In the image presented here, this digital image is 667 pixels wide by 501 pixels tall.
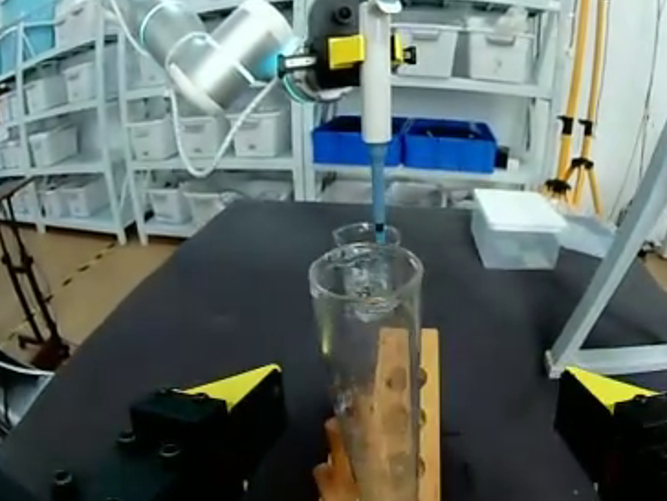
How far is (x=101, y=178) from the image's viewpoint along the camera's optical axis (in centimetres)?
256.9

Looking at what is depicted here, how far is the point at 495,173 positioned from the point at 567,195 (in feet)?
1.14

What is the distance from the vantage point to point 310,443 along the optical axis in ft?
0.86

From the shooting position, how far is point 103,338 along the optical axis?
1.207 feet

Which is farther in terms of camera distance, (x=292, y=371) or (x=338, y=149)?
(x=338, y=149)

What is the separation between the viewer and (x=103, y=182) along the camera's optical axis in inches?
102.05

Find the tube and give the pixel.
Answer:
[371, 360]

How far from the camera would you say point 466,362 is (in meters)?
0.32

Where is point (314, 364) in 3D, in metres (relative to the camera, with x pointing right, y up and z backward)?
(-0.020, -0.101, -0.337)

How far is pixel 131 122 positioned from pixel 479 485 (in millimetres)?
2453

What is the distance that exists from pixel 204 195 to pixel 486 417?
2025 millimetres

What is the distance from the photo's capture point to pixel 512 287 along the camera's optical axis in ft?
1.38

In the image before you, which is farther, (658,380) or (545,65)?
(545,65)

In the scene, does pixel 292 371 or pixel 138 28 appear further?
pixel 138 28

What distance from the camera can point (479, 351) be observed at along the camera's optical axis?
33.2cm

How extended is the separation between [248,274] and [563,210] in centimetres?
48.1

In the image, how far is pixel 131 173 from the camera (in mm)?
2151

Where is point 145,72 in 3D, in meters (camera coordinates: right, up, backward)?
(-1.149, 0.981, -1.892)
